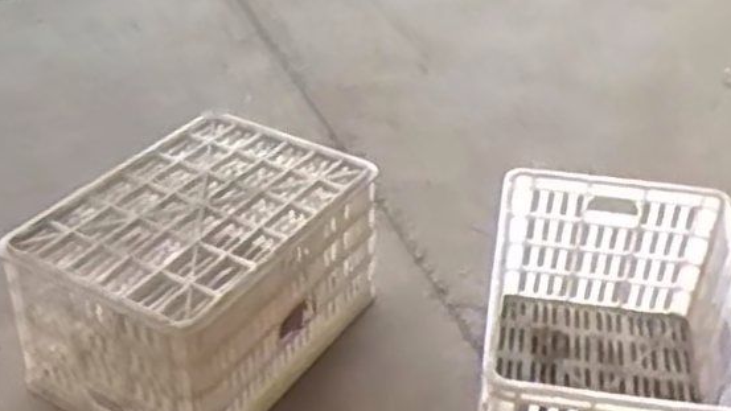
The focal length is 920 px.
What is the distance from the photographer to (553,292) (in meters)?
1.58

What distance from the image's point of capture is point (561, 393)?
107.2 cm

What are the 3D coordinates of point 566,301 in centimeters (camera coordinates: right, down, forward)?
(34.8, 16.7, 157.8)

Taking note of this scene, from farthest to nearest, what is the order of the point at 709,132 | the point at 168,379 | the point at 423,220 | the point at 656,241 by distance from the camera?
the point at 709,132
the point at 423,220
the point at 656,241
the point at 168,379

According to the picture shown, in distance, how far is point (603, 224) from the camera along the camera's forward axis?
1.48 meters

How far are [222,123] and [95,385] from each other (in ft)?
1.79

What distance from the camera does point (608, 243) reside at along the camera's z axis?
4.930ft

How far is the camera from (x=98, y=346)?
133.8 cm

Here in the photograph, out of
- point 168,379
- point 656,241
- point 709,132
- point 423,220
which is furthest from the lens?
point 709,132

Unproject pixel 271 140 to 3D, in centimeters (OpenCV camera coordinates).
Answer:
(-16.9, -11.7, 166.3)

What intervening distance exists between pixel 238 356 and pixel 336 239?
0.960ft

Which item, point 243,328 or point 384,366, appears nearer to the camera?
point 243,328

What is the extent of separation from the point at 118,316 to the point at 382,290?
533mm

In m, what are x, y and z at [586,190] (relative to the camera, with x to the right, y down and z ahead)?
(0.355, -0.023, 1.465)

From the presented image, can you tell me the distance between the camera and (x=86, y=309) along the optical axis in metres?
1.31

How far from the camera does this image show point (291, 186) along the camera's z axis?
151.8 cm

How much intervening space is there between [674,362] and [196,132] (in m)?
0.91

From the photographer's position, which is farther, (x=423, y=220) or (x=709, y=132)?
(x=709, y=132)

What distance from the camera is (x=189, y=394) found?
127.0 cm

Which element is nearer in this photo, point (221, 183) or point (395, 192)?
point (221, 183)

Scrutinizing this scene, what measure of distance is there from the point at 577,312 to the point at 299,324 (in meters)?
0.49

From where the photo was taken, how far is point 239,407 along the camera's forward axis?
1.31 metres

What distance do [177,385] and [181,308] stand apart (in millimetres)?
105
